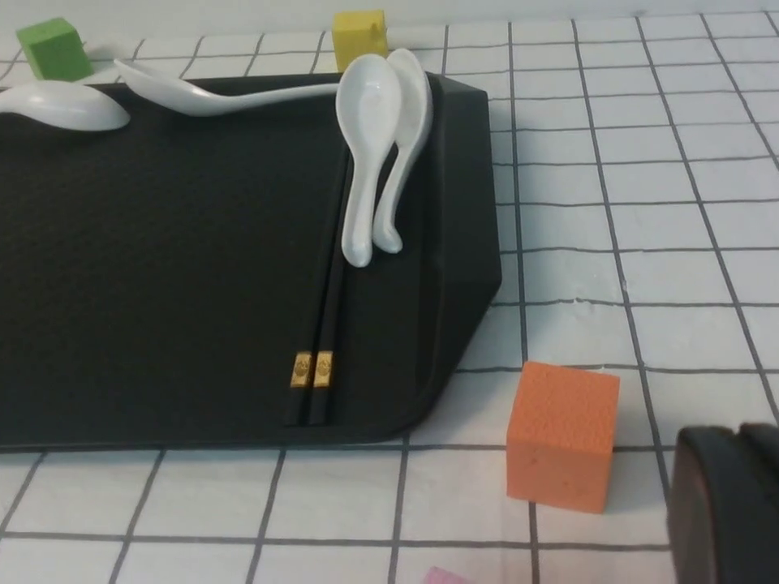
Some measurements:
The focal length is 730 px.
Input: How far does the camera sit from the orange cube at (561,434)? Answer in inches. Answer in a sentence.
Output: It's roughly 9.6 inches from the lens.
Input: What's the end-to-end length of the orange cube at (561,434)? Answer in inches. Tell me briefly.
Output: around 2.0 inches
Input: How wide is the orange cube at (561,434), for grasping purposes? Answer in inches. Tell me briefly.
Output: Somewhere near 1.4 inches.
